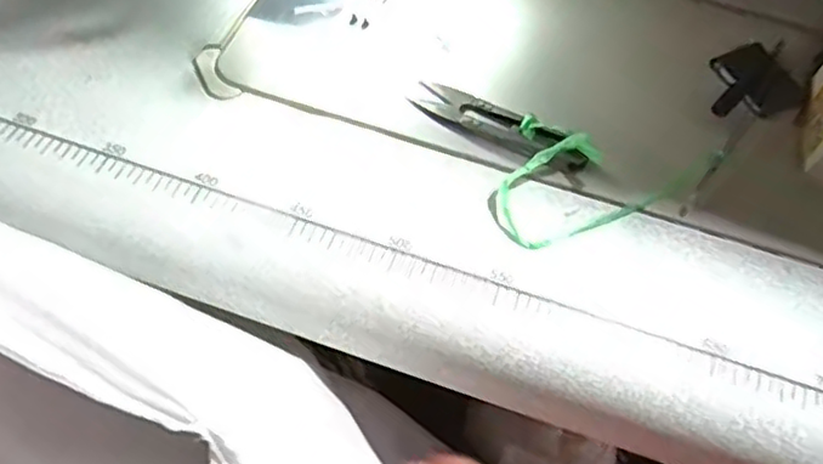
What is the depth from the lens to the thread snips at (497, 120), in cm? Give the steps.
Opposite edges: (406, 97), (580, 169)
Actual size across the view ≈ 9.9 cm
Apparent size = √((580 - 406)² + (169 - 97)²) = 188 px
Focal length ≈ 730 px
Distance = focal length × actual size / apparent size = 730 × 9.9 / 188 = 38.4 cm
